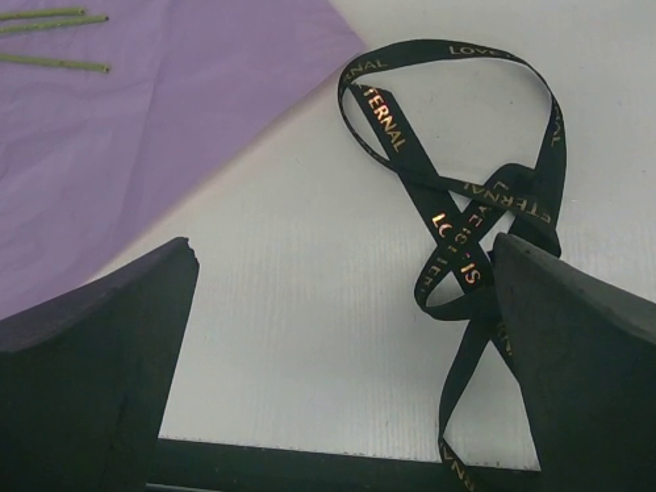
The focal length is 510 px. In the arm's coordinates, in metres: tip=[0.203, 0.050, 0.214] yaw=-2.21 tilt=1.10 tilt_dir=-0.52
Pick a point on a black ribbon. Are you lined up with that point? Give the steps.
Black ribbon: at (529, 192)
Spot straight below the gripper: (416, 273)
Offset right in the picture: about 0.075 m
Offset up in the picture: about 0.050 m
Picture right, in the arm's axes = (cos(yaw), sin(yaw)) = (cos(-2.21), sin(-2.21)) = (-0.597, -0.803)
Picture up, in the arm's axes = (-sin(yaw), cos(yaw)) = (0.803, -0.597)
Move = offset right * picture right + offset up * picture up = 0.075 * (-0.597, -0.803) + 0.050 * (0.803, -0.597) = (-0.005, -0.090) m
Target = tip + move = (0.203, 0.050) + (-0.005, -0.090) = (0.198, -0.040) m
Length of the move = sqrt((-0.005)^2 + (-0.090)^2) = 0.090 m
Lined up (within 0.02 m)? 0.090 >= 0.02, so no
